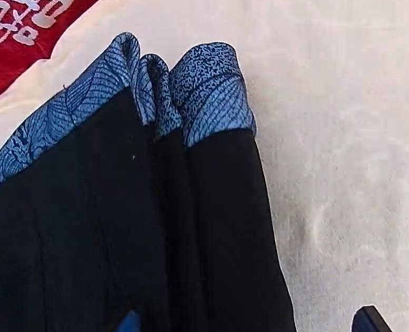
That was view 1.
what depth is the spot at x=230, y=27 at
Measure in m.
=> Roughly 0.225 m from the viewpoint.
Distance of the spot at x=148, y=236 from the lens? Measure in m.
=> Approximately 0.128 m.
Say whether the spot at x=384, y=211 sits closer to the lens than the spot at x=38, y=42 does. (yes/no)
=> yes
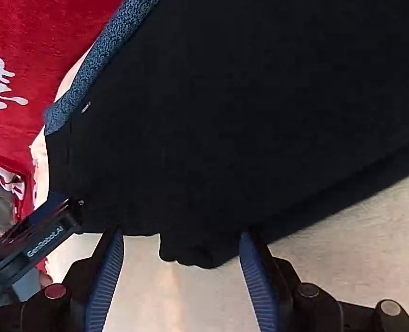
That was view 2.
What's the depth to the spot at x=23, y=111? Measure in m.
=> About 0.453 m from the camera.
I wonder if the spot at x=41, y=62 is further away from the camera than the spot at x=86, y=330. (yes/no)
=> yes
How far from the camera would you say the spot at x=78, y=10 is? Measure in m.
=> It's roughly 0.270 m from the lens.
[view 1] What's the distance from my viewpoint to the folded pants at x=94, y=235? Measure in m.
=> I'd say 0.145 m.
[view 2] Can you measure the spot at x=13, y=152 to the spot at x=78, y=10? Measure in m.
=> 0.557 m or so.
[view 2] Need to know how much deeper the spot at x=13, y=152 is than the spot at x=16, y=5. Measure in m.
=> My estimate is 0.427 m.
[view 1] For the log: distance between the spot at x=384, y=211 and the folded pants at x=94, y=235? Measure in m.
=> The distance is about 0.142 m.
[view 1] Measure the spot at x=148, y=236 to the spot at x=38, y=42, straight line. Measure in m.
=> roughly 0.388 m
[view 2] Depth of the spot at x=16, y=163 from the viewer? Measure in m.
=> The depth is 0.754 m.
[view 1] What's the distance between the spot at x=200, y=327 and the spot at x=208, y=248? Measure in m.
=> That's roughly 0.033 m.
